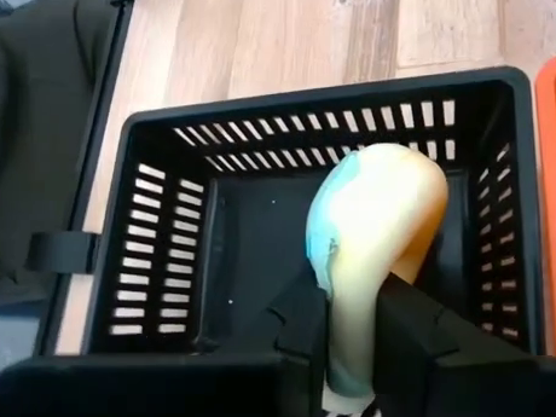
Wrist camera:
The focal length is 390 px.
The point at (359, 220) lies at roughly 87mm from the camera.
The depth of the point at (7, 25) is 615mm.
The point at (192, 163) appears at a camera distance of 194mm.
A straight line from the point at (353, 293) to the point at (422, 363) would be 26mm long.
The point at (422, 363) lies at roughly 61mm from the camera.
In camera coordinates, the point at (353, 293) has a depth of 85mm.
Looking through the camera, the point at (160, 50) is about 252mm away.
